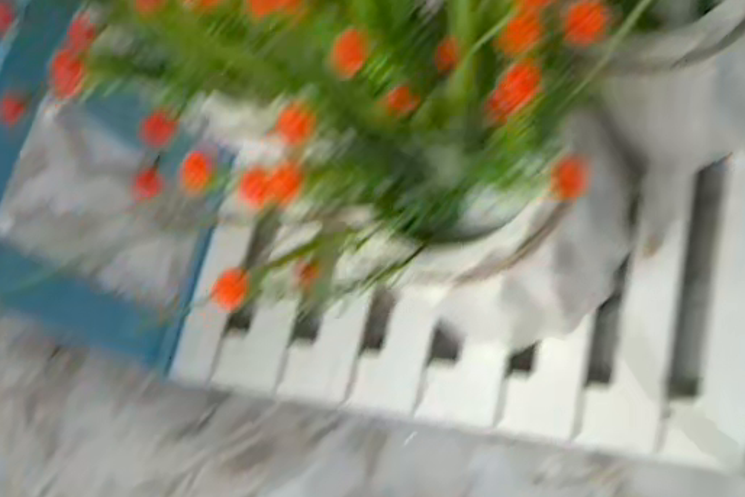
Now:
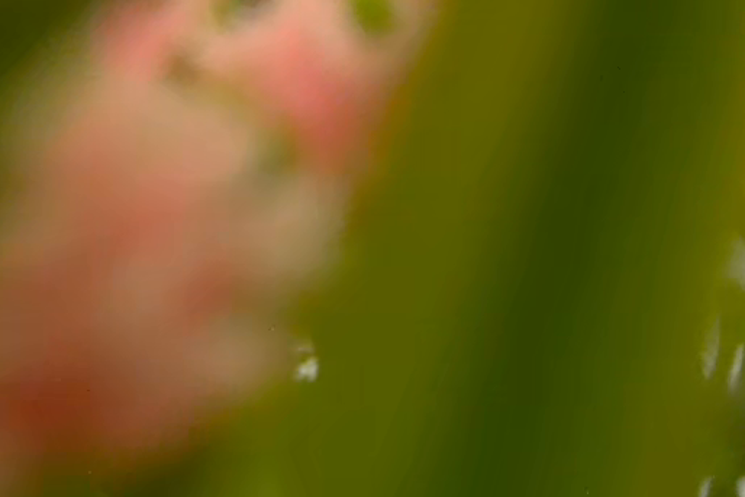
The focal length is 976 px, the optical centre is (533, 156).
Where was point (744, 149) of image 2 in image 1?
moved
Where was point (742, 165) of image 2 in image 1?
moved
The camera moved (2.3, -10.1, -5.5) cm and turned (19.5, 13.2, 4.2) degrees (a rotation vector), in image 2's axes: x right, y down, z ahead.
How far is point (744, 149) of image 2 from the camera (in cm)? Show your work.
Same point in image 1: it moved, so can't triangulate
Depth ≈ 5.2 cm
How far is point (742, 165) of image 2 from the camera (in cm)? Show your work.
Same point in image 1: it moved, so can't triangulate
Depth ≈ 5.2 cm
